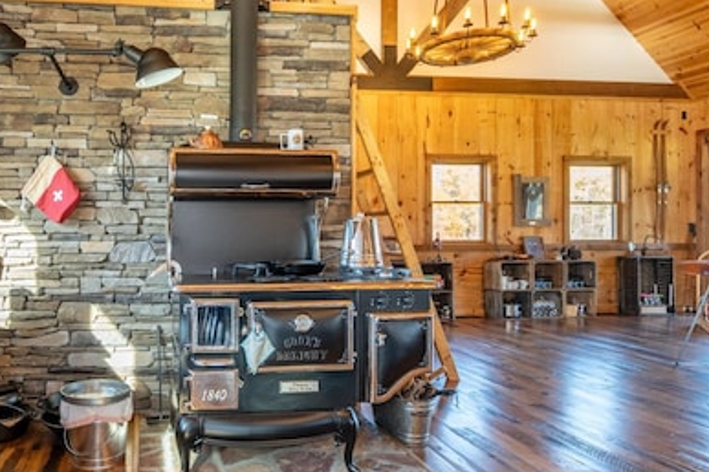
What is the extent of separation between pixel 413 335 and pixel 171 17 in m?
2.39

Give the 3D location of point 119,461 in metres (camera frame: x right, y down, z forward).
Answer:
(-1.13, 1.10, 2.59)

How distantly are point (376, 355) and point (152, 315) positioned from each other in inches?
59.7

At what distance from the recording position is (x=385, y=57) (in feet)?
24.4

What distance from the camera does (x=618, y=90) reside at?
851 cm

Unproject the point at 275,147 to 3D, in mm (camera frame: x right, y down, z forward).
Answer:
(-441, -479, 3141)

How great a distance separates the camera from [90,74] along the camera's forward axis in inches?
131

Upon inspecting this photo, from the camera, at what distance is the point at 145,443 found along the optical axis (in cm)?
286

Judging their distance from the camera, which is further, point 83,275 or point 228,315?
point 83,275

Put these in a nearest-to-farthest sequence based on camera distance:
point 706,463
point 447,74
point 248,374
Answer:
1. point 248,374
2. point 706,463
3. point 447,74

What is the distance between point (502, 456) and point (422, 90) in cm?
555

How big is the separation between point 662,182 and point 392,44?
14.0 feet

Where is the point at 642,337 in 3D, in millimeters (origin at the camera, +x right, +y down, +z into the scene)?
(2965, 1093, 6539)

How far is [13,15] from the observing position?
3.21m

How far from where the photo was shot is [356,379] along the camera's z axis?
2639 millimetres

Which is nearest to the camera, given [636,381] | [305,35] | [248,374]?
[248,374]

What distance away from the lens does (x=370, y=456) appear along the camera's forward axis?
283 centimetres

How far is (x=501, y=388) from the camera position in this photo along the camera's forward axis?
4.23m

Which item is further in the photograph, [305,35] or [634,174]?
[634,174]

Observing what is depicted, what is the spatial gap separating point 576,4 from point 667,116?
2.07 m

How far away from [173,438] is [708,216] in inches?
324

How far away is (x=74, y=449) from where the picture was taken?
2513mm

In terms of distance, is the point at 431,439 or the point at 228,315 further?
the point at 431,439
